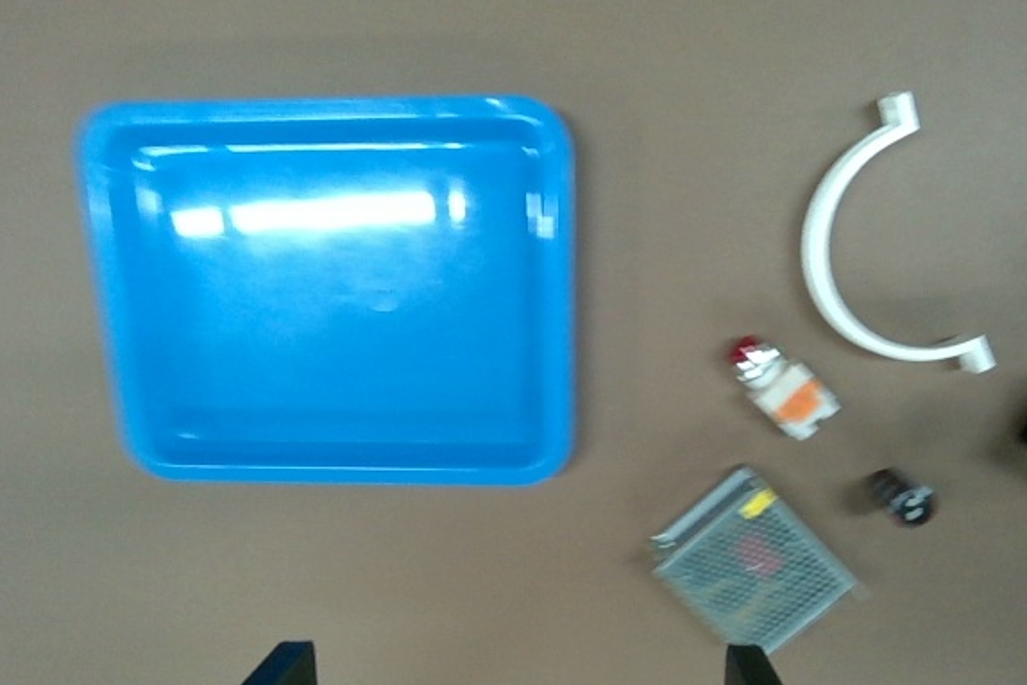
### What does the blue tray measure across, in centimeters?
It's about 33.7 cm across.

### What does the perforated metal box measure across, in centimeters?
About 12.0 cm.

